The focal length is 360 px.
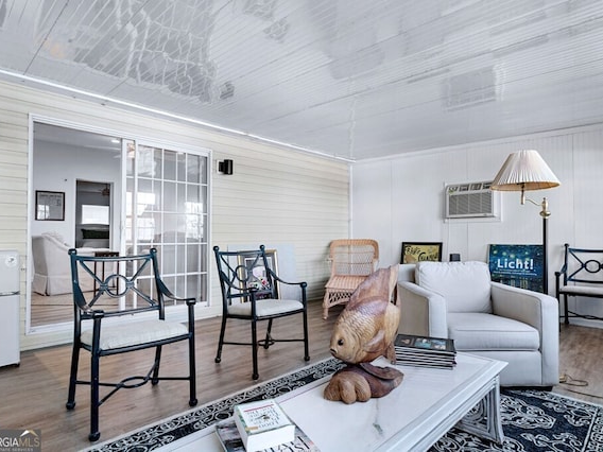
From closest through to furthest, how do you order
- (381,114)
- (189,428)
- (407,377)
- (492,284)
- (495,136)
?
(407,377) < (189,428) < (492,284) < (381,114) < (495,136)

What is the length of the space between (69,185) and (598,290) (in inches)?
344

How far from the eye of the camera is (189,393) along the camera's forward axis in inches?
100

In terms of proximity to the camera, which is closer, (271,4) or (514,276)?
(271,4)

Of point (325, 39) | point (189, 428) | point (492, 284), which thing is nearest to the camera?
point (189, 428)

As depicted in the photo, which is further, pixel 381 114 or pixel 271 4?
pixel 381 114

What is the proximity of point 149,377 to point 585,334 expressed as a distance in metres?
4.46

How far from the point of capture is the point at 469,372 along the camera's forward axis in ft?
5.66

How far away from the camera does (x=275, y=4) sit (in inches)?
87.7

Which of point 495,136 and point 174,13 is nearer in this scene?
point 174,13

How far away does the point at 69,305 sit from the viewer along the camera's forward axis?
213 inches

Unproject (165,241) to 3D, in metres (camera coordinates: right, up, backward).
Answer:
(-1.65, -0.19, -4.47)

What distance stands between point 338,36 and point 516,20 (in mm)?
1179

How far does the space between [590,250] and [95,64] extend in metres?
5.59

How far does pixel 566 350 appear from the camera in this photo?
11.2ft

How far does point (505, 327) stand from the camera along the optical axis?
2472mm

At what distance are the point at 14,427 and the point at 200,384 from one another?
1051mm

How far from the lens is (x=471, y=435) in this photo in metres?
1.95

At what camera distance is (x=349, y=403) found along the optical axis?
1.43 m

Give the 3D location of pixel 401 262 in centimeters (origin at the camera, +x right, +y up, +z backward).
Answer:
(168, -61, -603)

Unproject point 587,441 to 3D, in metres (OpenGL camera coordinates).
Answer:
(1.50, -1.14, -1.86)

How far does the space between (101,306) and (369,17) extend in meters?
5.10

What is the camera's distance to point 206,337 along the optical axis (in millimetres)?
3847
